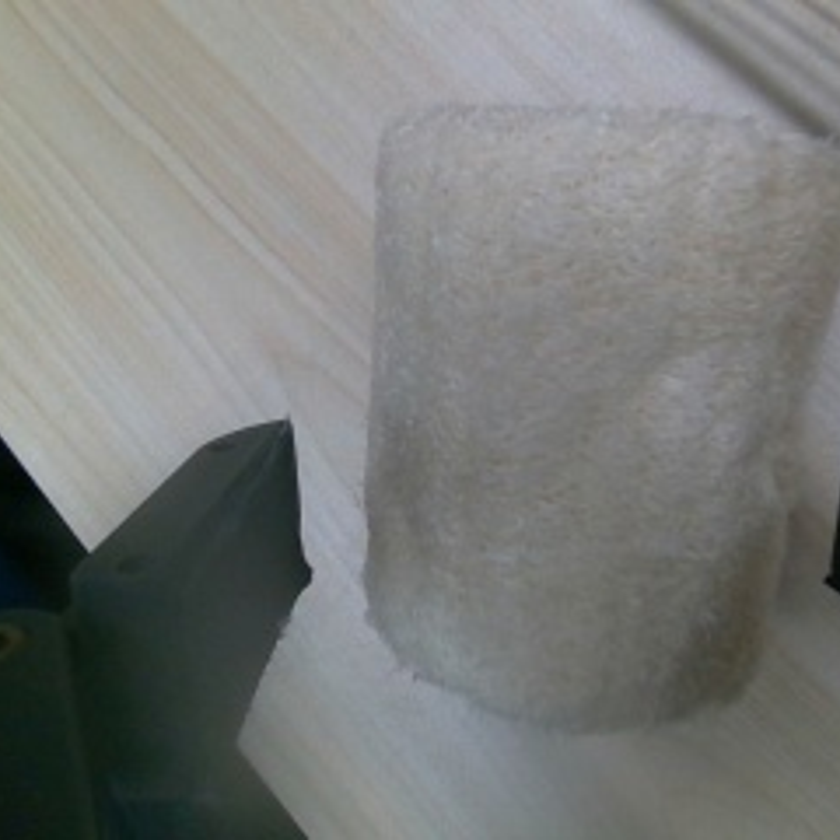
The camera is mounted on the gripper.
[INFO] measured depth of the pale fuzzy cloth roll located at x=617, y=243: 83 mm.
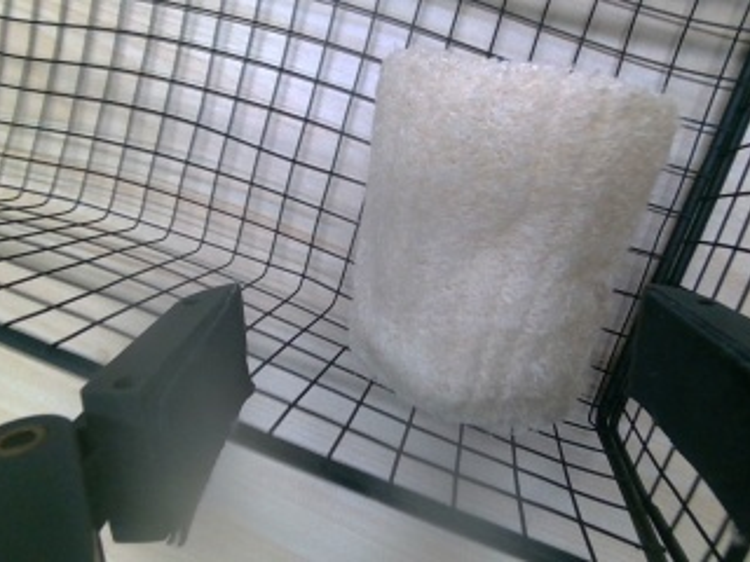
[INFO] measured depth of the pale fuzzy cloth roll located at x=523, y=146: 94 mm.
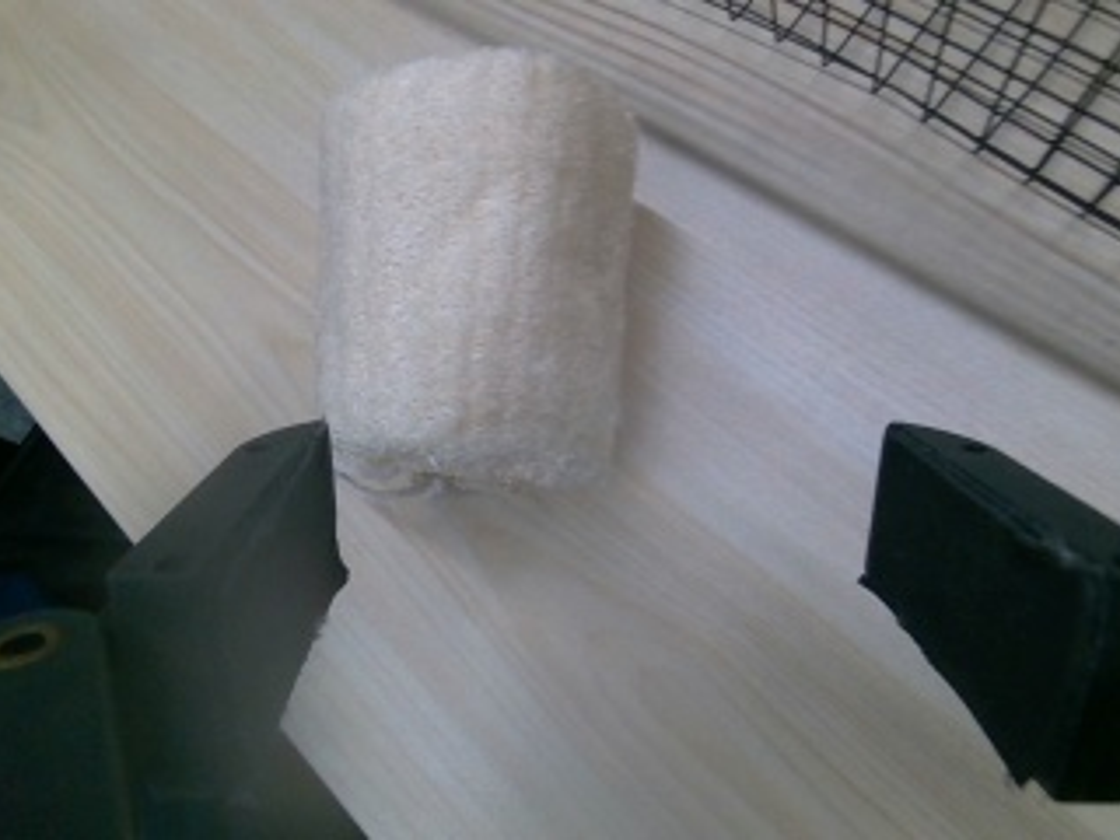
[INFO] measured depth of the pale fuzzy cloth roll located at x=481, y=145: 135 mm.
